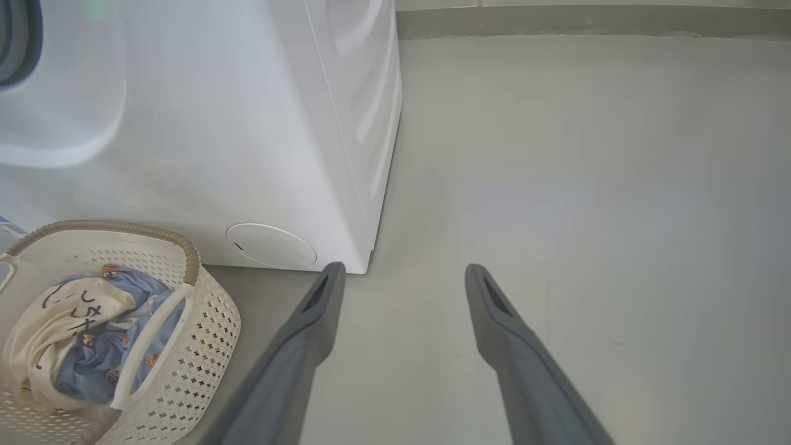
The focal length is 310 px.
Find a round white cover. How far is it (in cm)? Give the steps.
Pixel: (271, 246)
Opposite edges: (225, 236), (317, 258)
Size in the image = sqrt((317 - 225)^2 + (258 - 236)^2) = 95 px
Actual size ≈ 10.4 cm
Distance = focal length * actual size / size in the image = 310 * 10.4 / 95 = 33.9 cm
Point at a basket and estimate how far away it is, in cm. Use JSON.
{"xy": [198, 364], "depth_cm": 29.1}
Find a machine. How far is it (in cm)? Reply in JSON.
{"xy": [216, 124], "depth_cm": 21.1}
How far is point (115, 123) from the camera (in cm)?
23.0
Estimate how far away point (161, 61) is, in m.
0.18
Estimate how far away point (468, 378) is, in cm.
31.7
